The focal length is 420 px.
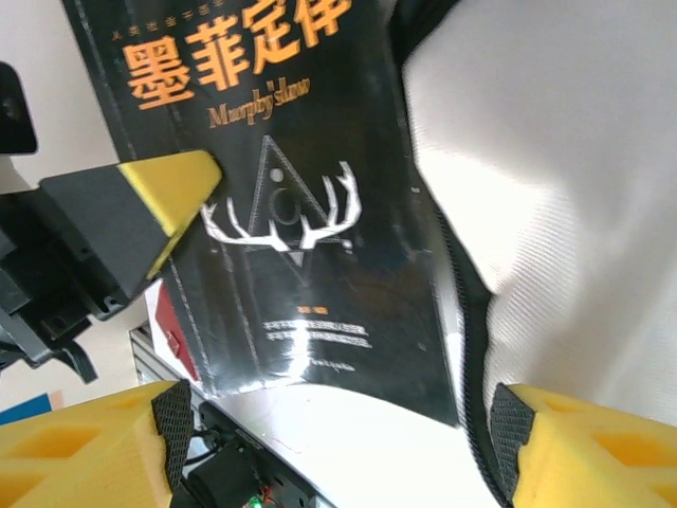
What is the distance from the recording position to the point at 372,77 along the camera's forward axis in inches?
5.71

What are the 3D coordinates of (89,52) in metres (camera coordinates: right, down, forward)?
(-0.110, -0.090, 0.183)

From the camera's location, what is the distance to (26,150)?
0.665 ft

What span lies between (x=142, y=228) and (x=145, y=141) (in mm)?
46

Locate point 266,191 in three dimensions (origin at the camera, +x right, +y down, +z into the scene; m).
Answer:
(-0.031, -0.028, 0.184)

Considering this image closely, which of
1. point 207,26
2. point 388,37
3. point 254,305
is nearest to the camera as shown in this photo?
point 388,37

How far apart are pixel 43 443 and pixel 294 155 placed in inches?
5.09

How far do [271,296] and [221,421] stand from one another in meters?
0.36

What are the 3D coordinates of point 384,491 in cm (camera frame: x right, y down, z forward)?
(3.9, 19.1, 33.1)

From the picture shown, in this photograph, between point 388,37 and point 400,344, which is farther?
point 400,344

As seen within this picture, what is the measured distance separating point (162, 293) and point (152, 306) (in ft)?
0.31

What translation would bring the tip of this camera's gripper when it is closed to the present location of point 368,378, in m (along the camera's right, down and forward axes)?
(0.014, 0.024, 0.100)

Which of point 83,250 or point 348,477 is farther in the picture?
point 348,477

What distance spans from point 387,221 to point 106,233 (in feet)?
0.39

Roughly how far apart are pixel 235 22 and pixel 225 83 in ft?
0.08

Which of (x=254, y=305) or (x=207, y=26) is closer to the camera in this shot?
(x=207, y=26)

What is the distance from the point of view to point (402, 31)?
13.5 cm

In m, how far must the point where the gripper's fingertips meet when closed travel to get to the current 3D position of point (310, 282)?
0.10

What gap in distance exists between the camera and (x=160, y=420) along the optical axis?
0.261 feet

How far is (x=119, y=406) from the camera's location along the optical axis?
0.08 metres

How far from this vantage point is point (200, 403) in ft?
1.74

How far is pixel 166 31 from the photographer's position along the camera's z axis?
17.4cm

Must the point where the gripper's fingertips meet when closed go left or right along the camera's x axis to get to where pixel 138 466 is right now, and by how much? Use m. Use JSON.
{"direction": "left", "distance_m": 0.036}

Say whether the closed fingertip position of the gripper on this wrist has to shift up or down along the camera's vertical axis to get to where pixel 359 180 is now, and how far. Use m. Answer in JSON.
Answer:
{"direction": "up", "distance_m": 0.062}

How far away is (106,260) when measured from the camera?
0.579 feet

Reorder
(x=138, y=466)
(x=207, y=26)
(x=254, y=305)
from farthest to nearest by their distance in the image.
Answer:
(x=254, y=305), (x=207, y=26), (x=138, y=466)

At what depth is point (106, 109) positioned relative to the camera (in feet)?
0.62
